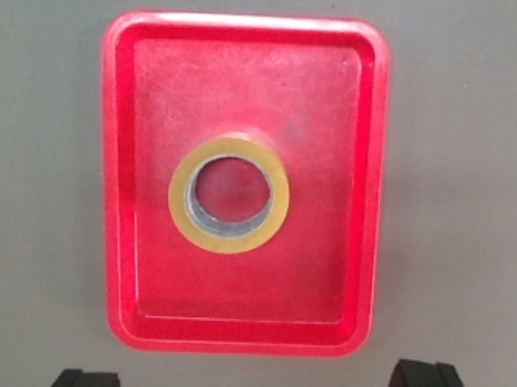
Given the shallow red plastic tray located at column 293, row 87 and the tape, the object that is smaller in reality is the tape.
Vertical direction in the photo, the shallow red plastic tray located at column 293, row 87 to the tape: down.
